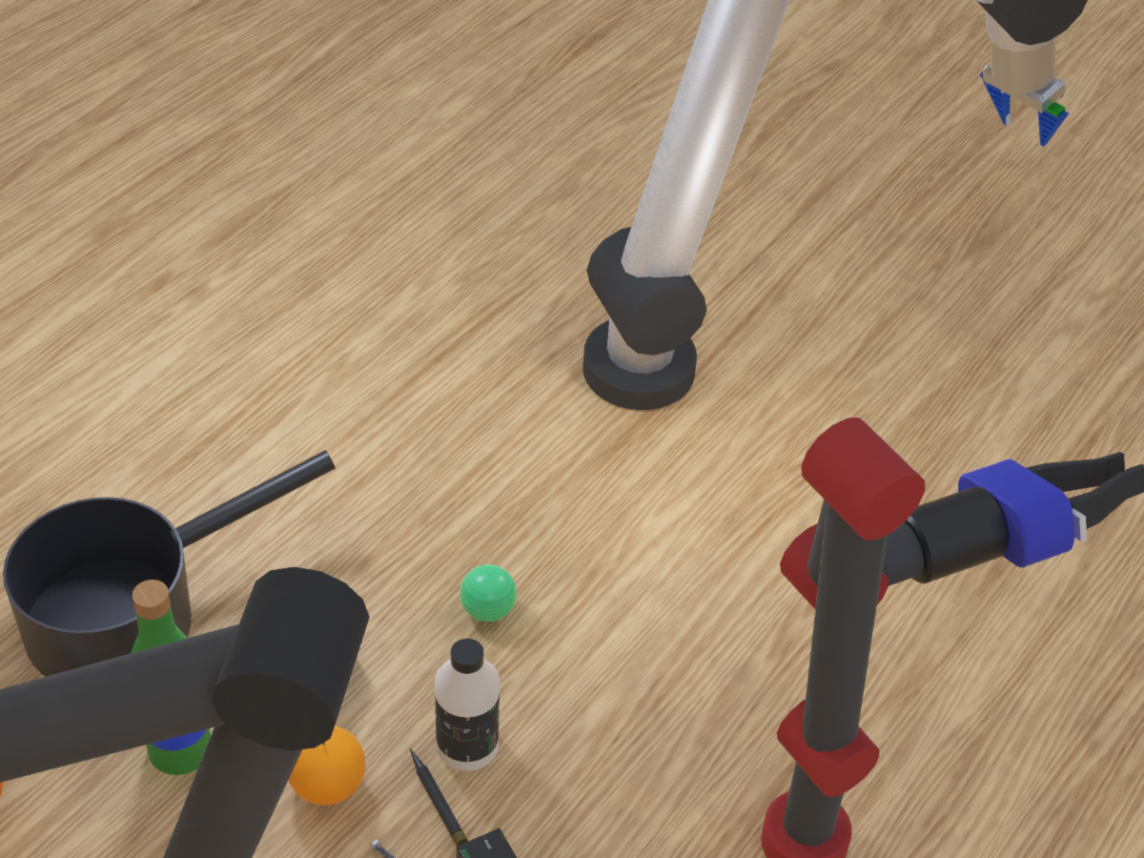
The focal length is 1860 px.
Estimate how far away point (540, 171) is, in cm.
239.0
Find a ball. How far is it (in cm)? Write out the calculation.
Location: (488, 593)
Edges: (459, 592), (516, 592)
Size in pixels = 516 - 459 = 57 px
Real size ~ 5.6 cm
Depth = focal length * real size / size in pixels = 1860 * 5.6 / 57 = 182.7 cm
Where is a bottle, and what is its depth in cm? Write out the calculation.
Location: (467, 707)
Edges: (436, 704), (499, 704)
Size in pixels = 499 - 436 = 63 px
Real size ~ 5.7 cm
Depth = focal length * real size / size in pixels = 1860 * 5.7 / 63 = 168.3 cm
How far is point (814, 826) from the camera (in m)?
1.647
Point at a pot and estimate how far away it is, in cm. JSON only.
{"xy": [104, 565], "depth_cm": 190.3}
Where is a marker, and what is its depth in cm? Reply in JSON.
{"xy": [439, 801], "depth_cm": 171.6}
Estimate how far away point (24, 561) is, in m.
1.827
